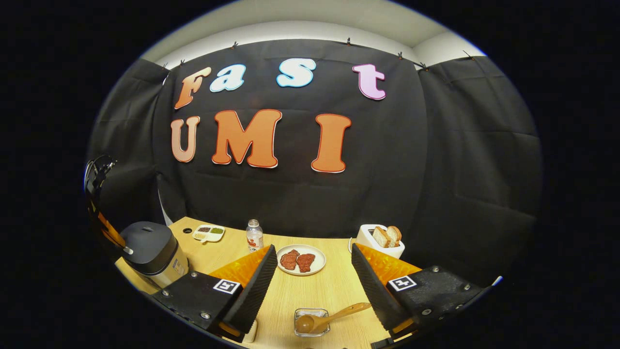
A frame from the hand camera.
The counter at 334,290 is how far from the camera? 0.368 m
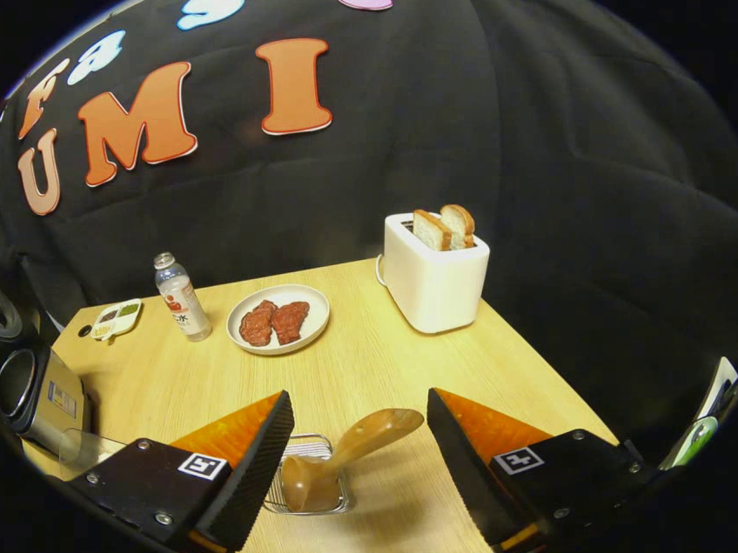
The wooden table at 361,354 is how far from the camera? 0.424 m
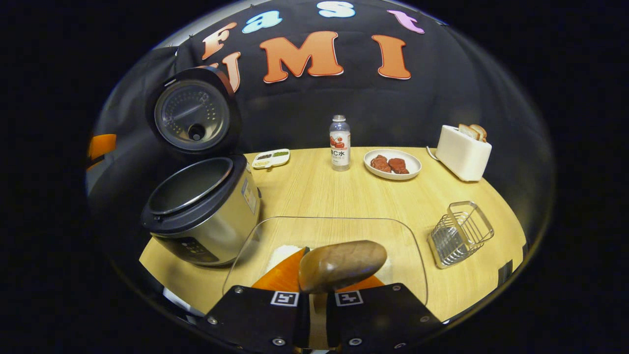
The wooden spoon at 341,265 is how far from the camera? 0.068 m
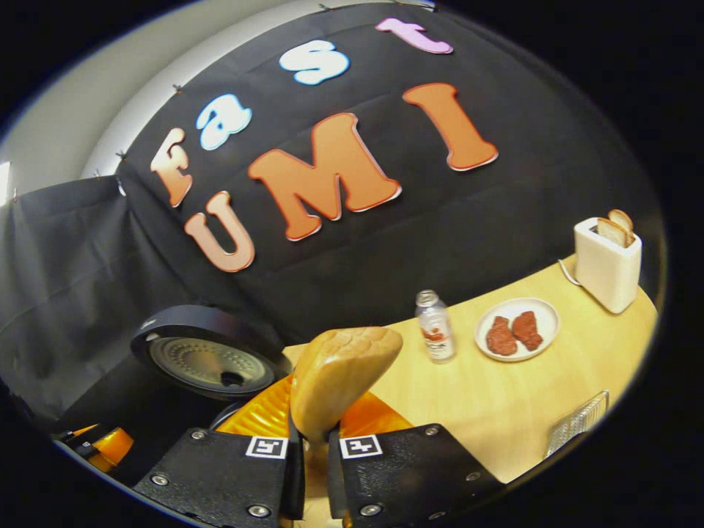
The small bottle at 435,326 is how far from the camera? 0.428 m
